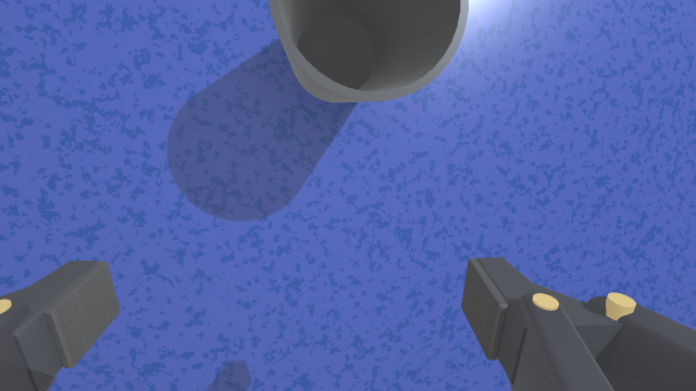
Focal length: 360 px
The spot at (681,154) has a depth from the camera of 244 mm.
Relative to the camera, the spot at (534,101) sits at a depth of 218 mm.
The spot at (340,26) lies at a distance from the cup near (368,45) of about 17 mm.
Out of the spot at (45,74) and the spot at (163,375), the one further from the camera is the spot at (163,375).
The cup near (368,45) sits 191 mm from the camera.
